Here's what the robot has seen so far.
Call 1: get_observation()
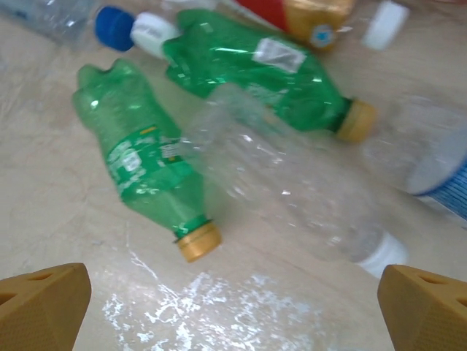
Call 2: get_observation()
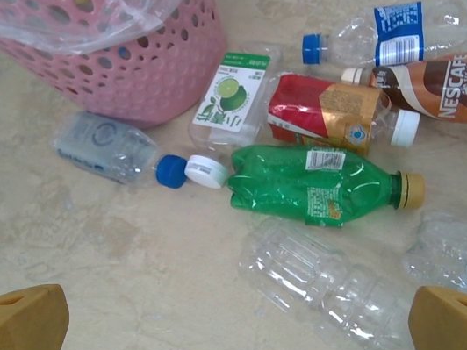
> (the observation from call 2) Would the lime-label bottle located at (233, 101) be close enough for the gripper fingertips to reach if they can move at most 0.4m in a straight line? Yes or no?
Yes
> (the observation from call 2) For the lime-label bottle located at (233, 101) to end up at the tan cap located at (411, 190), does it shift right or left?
right
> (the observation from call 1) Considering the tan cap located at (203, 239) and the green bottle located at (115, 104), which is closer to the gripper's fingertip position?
tan cap
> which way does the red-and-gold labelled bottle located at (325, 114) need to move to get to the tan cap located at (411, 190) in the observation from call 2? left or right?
right
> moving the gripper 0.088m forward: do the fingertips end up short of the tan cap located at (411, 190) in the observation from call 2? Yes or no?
Yes
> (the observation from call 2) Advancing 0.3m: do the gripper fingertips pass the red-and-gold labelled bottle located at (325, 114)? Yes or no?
Yes
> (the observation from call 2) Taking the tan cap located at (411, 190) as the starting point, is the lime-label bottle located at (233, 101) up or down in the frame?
up
